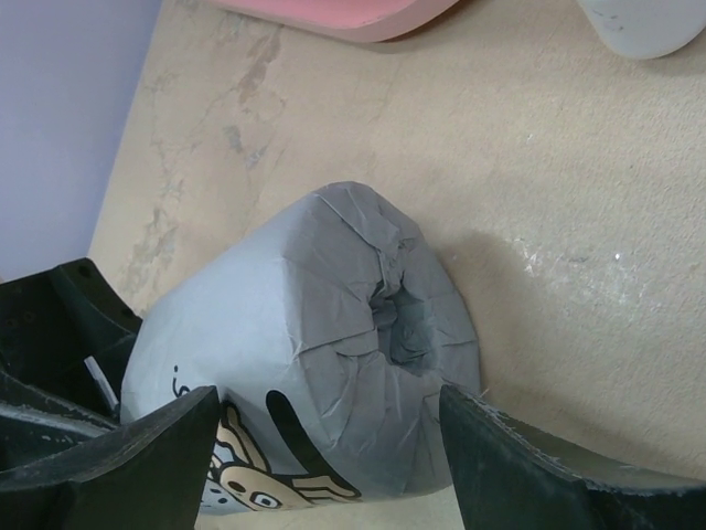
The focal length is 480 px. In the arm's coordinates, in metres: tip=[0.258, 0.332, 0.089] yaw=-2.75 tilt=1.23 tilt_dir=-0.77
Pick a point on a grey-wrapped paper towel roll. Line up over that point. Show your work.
Grey-wrapped paper towel roll: pixel (319, 320)
Going straight down, the gripper lands at: (325, 389)
Offset right in the image ≈ 0.011 m
Offset up in the image ≈ 0.018 m
Image right, in the arm's axes = (cos(yaw), sin(yaw)) = (cos(-2.75), sin(-2.75)) = (-0.924, -0.382)
Image up, in the arm's axes = (-sin(yaw), cos(yaw)) = (0.382, -0.924)
Move = offset right × image right + offset up × image up = 0.011 × (-0.924, -0.382) + 0.018 × (0.382, -0.924) = (-0.003, -0.021) m
New position = tip + move = (0.258, 0.332) + (-0.003, -0.021) = (0.255, 0.311) m
Distance to move = √((-0.003)² + (-0.021)²) = 0.021 m
Lined up to begin with (within 0.02 m)? 0.021 ≥ 0.02, so no
